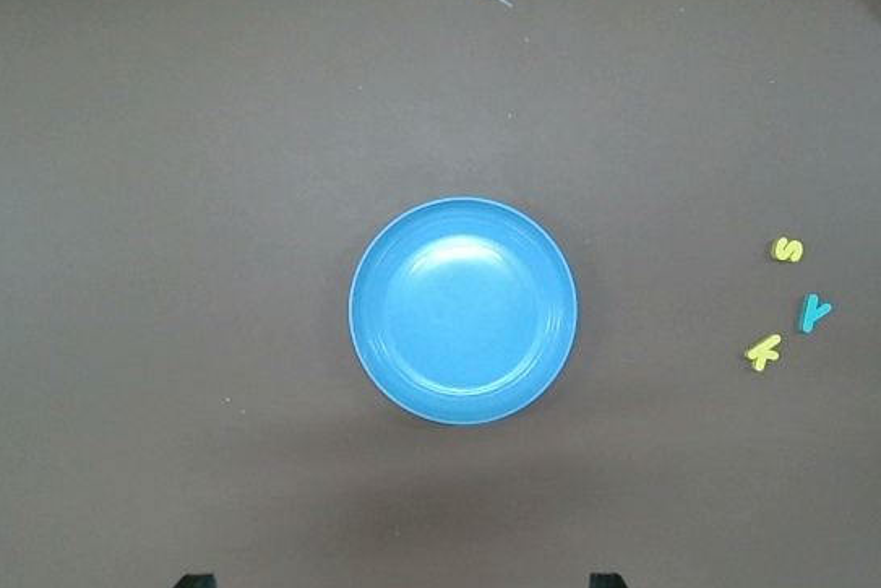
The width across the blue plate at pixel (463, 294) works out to 19.8 cm.
